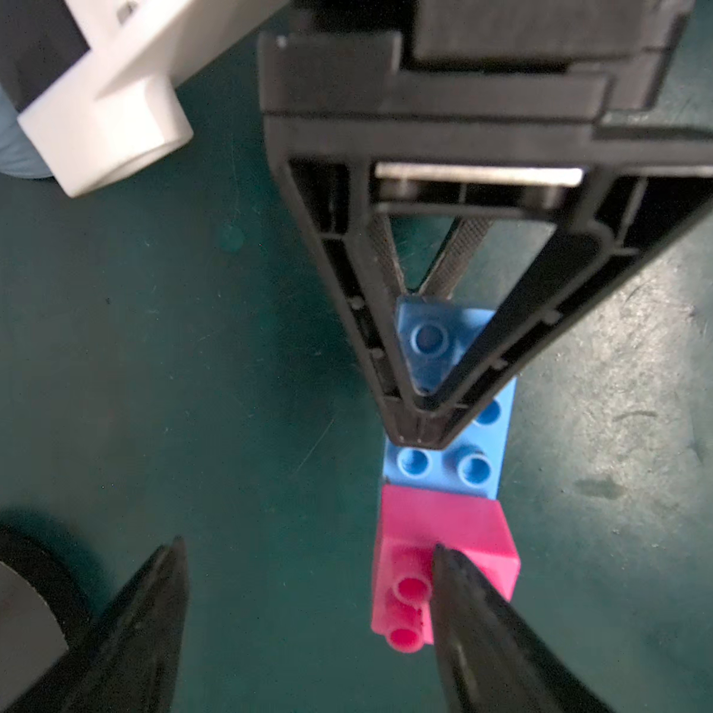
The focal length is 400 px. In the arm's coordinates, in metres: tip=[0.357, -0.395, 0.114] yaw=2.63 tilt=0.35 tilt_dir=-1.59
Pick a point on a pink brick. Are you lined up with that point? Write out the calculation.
Pink brick: at (425, 518)
Going straight down, the gripper lands at: (347, 423)
Error right in the picture ≈ 0.027 m
Error up in the picture ≈ 0.009 m (as if seen from straight overhead; perspective puts the point's pixel below the landing spot)
Picture right, in the arm's axes = (cos(yaw), sin(yaw)) = (cos(2.63), sin(2.63)) = (-0.872, 0.490)
Picture up, in the arm's axes = (-sin(yaw), cos(yaw)) = (-0.490, -0.872)
Move = error right * picture right + error up * picture up = 0.027 * (-0.872, 0.490) + 0.009 * (-0.490, -0.872) = (-0.028, 0.005) m
New position = tip + move = (0.357, -0.395) + (-0.028, 0.005) = (0.329, -0.390) m
Length of the move = sqrt((-0.028)^2 + 0.005^2) = 0.028 m
Lined up (within 0.02 m)? 0.028 >= 0.02, so no
